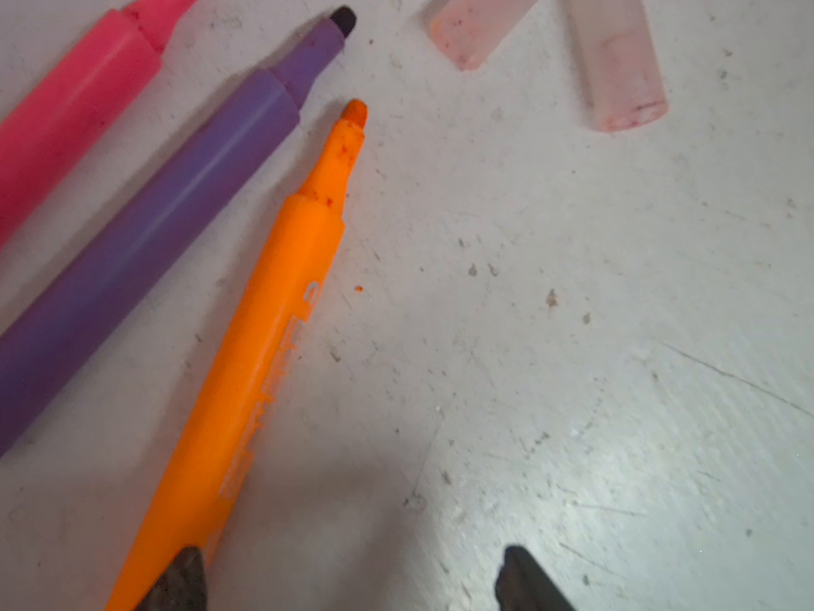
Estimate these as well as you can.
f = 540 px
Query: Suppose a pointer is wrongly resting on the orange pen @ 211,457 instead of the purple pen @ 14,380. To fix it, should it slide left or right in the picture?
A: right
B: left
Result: B
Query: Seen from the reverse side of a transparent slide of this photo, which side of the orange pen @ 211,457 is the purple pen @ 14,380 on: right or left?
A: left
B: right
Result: B
